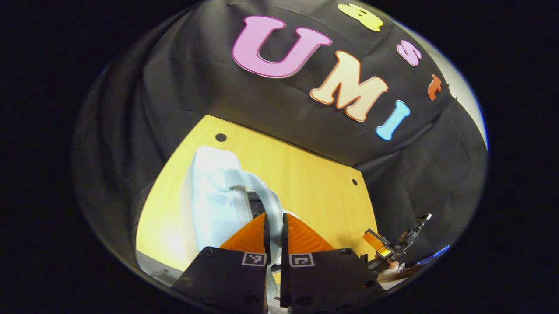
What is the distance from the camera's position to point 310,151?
820mm

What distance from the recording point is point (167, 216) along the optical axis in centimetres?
29.0

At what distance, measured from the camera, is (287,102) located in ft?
1.858

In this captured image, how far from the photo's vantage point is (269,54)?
37.9cm

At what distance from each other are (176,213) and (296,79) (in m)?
0.684

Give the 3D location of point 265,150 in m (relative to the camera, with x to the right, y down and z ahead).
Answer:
(-0.066, -0.038, 0.680)

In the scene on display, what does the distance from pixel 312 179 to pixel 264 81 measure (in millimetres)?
561

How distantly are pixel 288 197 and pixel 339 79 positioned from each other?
1.922 feet

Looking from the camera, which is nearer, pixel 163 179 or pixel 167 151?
pixel 163 179

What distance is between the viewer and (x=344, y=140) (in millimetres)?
722

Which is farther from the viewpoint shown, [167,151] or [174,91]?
[167,151]

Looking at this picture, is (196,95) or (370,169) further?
(370,169)

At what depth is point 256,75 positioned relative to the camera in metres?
0.462

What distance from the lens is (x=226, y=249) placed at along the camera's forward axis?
6.2 cm

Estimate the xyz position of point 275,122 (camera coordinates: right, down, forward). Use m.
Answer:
(-0.017, -0.193, 0.673)

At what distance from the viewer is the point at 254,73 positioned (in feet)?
1.490

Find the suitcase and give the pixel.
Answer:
(214, 209)

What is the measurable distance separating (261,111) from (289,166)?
0.329 m
